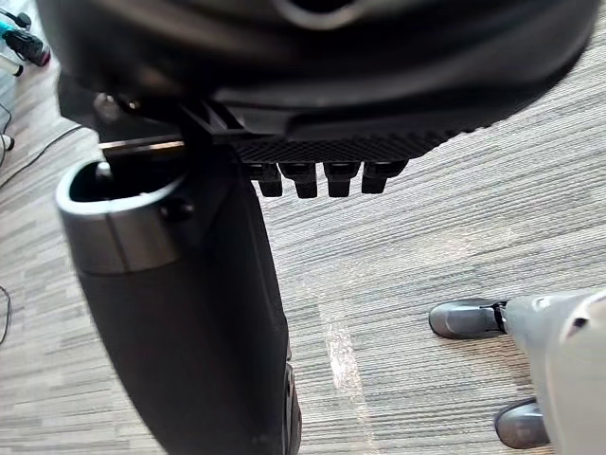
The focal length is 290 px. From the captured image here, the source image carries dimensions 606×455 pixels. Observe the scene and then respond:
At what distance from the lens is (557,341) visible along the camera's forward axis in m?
0.221

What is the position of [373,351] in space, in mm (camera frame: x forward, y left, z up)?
(562, -125, -237)

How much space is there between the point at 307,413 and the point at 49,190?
1.131 meters

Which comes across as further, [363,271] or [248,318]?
[363,271]

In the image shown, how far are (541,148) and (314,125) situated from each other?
0.650 m

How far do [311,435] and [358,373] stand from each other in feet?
0.531

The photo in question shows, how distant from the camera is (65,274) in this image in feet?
2.956

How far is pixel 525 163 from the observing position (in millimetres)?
530

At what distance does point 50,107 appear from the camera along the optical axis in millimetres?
1098

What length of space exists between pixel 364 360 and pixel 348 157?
569 millimetres

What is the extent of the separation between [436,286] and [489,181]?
8.78 inches

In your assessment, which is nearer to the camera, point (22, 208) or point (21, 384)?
point (21, 384)

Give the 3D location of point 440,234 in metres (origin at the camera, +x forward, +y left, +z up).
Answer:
(0.555, -0.254, -0.008)

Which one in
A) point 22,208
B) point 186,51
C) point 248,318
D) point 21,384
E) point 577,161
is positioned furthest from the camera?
point 22,208

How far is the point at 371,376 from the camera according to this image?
0.557 meters

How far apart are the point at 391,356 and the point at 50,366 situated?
3.338ft

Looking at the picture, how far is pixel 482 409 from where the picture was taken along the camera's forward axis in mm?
492

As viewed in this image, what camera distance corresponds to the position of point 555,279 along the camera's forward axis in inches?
19.10

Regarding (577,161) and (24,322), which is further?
(24,322)

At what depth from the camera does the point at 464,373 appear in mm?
508

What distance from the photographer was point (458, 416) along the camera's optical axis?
50.1 cm

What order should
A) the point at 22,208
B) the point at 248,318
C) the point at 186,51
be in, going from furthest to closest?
1. the point at 22,208
2. the point at 248,318
3. the point at 186,51

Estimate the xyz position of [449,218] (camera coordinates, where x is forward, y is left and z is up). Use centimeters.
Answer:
(55.5, -27.0, 2.3)
